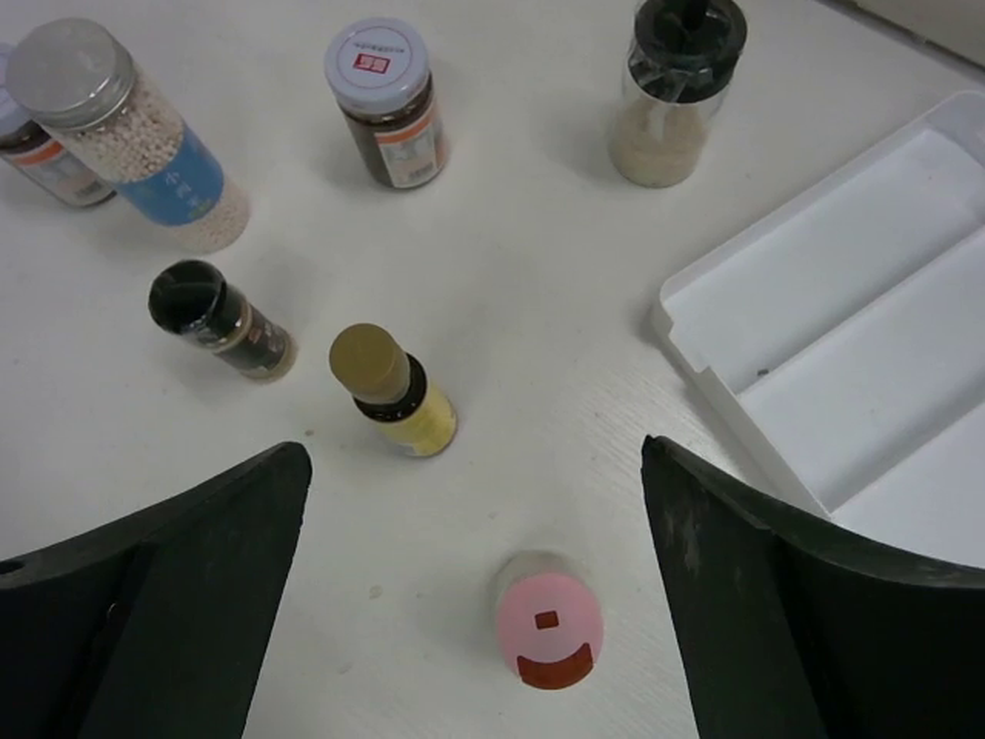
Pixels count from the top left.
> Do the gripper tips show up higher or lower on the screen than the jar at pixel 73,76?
Lower.
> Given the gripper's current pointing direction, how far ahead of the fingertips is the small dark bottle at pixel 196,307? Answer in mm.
140 mm.
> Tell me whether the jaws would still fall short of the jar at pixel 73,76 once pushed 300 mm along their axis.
No.
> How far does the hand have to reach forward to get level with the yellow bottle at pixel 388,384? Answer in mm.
77 mm.
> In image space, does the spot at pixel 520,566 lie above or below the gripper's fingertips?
Below.
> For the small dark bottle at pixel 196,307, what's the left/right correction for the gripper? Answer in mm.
Left: 144 mm.
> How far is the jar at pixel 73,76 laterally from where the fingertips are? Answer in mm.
Left: 200 mm.
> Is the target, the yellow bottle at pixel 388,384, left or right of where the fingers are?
Left.
